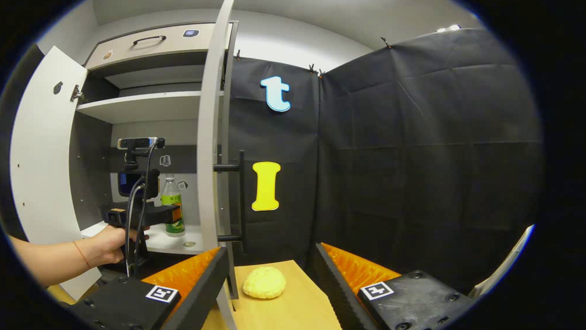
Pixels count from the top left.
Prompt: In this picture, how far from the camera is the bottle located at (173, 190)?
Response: roughly 468 millimetres

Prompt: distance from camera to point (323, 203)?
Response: roughly 1149 millimetres

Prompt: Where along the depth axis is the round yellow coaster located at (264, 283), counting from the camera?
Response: roughly 565 millimetres

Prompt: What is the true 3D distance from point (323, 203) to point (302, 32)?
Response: roughly 1800 millimetres

